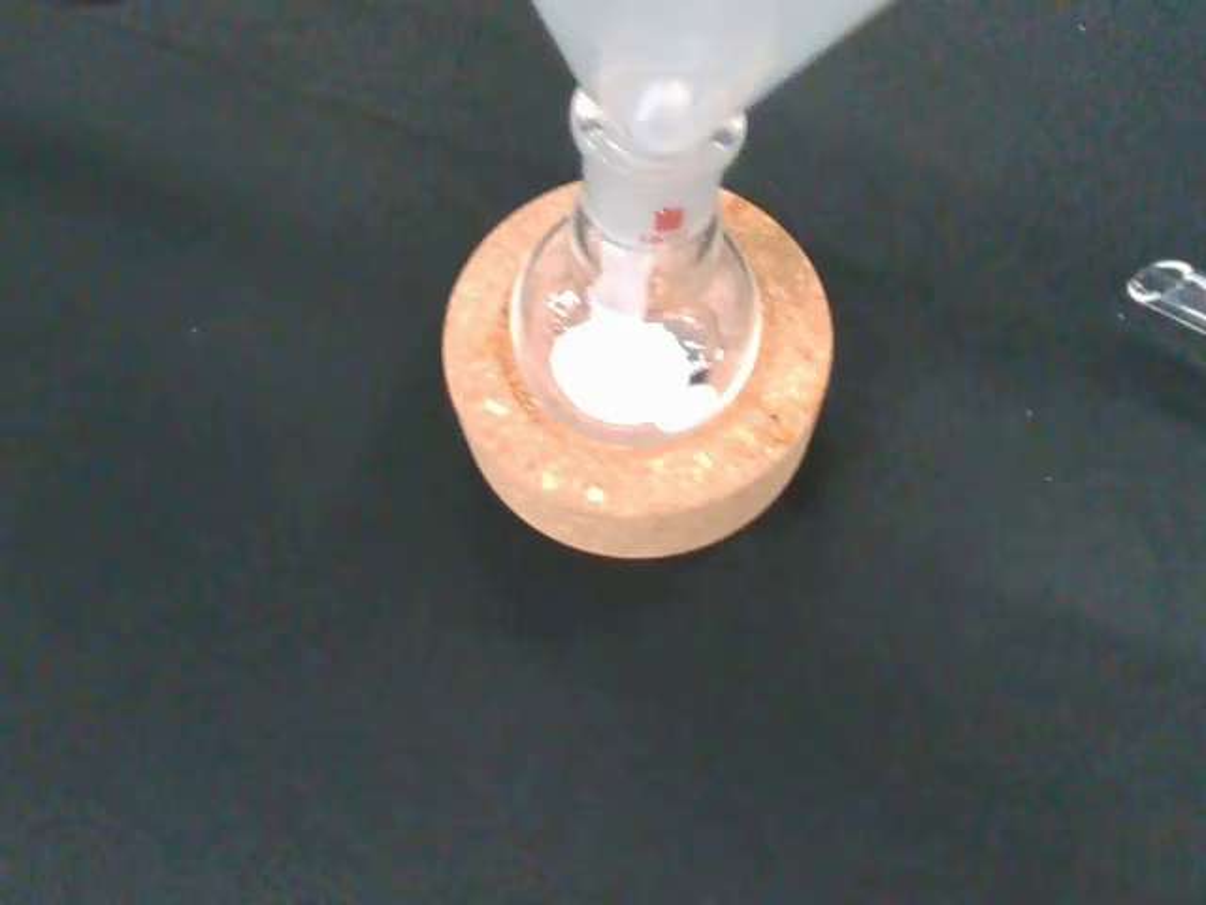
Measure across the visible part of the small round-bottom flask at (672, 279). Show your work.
Physical size ~ 4.4 cm
Edge pixels: (532, 256), (757, 293)
Size in the image = sqrt((757 - 532)**2 + (293 - 256)**2) = 228 px
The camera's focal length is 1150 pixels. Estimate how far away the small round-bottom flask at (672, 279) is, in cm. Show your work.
Distance from the camera = focal length * physical size / size in the image = 1150 * 4.4 / 228 = 22.2 cm
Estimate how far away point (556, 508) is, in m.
0.223
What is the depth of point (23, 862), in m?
0.221
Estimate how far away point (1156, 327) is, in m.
0.257
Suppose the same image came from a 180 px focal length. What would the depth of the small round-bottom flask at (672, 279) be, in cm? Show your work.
Distance from the camera = focal length * physical size / size in the image = 180 * 4.4 / 228 = 3.5 cm
